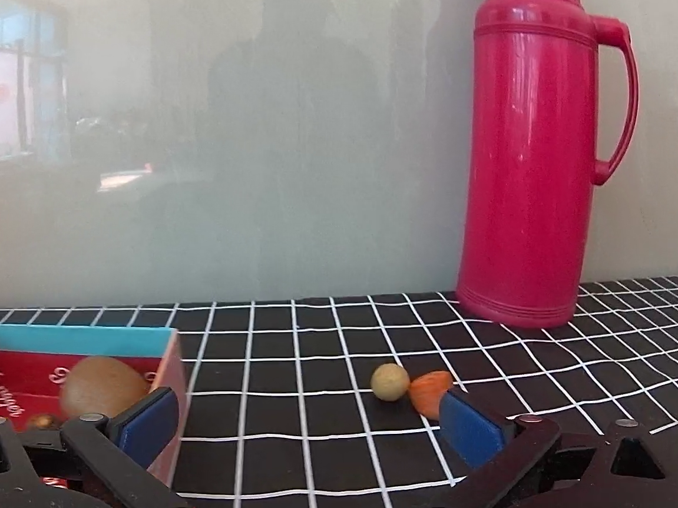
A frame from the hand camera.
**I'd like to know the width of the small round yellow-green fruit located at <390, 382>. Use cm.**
2.6 cm

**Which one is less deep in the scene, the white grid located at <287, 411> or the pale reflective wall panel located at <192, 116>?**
the white grid

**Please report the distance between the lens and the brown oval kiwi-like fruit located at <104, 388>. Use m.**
0.228 m

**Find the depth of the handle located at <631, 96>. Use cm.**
31.1 cm

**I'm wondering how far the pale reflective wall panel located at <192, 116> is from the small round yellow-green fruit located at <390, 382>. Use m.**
0.325 m

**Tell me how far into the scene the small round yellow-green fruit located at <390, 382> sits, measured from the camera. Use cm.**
28.1 cm

